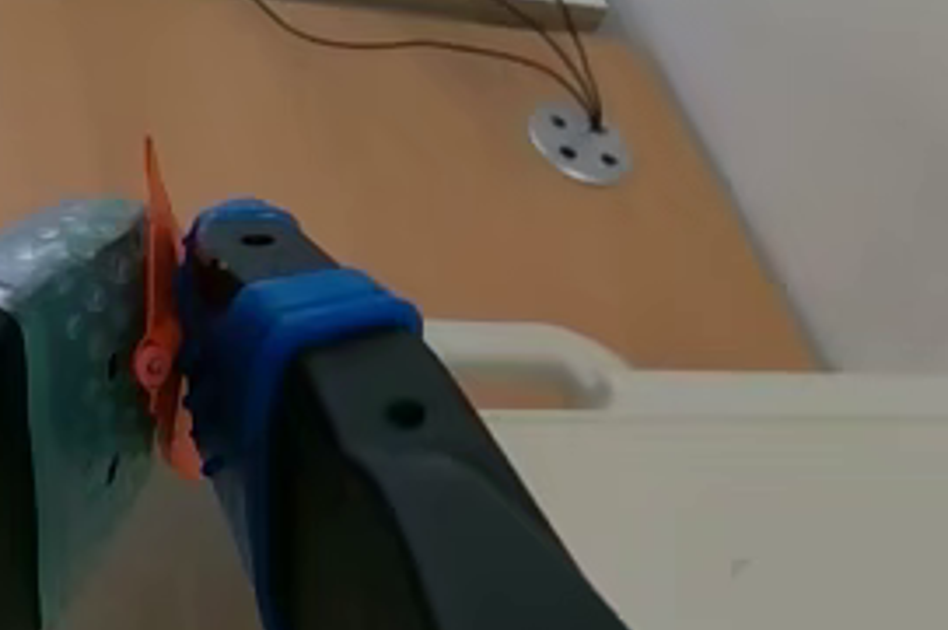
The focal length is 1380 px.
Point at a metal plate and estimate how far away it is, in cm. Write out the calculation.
Pixel: (589, 155)
Edges: (533, 116), (629, 174)
Size in the image = sqrt((629 - 533)^2 + (174 - 116)^2) = 112 px
True size: about 7.2 cm
Depth = focal length * true size / size in the image = 1380 * 7.2 / 112 = 88.7 cm
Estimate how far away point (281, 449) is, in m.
0.105
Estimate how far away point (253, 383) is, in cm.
10.4
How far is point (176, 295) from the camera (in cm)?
12.8
